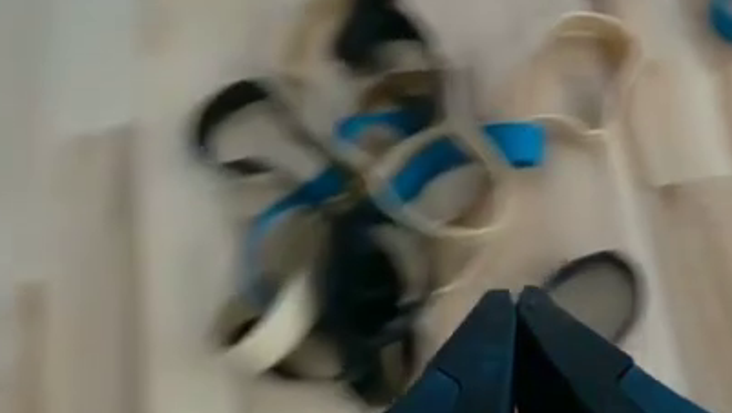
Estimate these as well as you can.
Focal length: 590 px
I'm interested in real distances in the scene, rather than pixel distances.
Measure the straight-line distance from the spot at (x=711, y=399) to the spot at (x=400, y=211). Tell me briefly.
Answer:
That's roughly 14.4 cm.
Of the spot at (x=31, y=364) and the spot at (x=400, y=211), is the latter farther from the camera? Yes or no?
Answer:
No.
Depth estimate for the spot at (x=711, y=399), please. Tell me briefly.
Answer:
Roughly 21.5 cm.
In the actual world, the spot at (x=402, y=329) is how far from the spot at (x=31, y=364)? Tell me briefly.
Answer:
17.0 cm
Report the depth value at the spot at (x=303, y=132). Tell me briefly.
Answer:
That's 27.5 cm.
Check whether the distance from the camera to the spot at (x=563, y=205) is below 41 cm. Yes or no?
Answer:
Yes.
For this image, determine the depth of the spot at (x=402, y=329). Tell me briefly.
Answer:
I'd say 22.4 cm.
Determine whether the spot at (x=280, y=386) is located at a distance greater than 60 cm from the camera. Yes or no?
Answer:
No.
